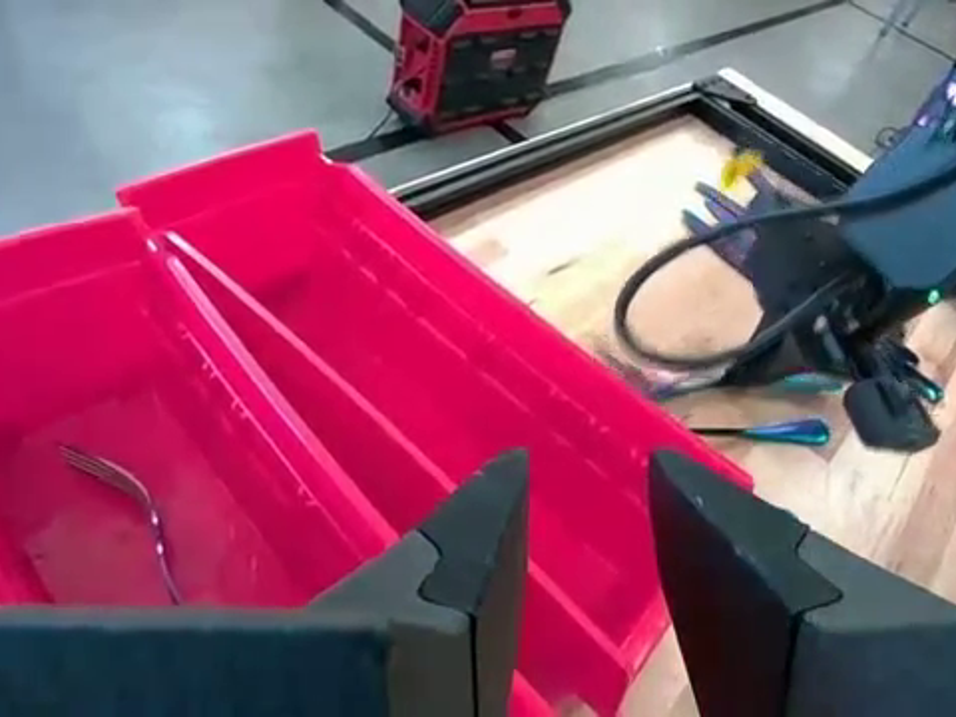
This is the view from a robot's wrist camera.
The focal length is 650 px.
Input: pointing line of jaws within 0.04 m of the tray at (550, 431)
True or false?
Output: false
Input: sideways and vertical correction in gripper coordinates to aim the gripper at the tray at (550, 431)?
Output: left: 0.003 m and down: 0.087 m
